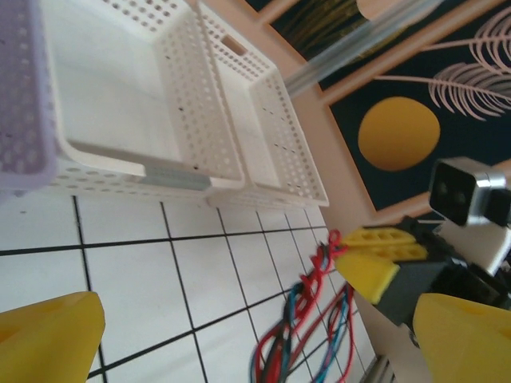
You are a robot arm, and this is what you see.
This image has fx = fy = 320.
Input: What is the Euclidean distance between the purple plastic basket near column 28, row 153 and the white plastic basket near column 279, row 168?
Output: 49cm
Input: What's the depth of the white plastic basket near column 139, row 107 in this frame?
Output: 40cm
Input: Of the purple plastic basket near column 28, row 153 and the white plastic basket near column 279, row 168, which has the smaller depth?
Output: the purple plastic basket
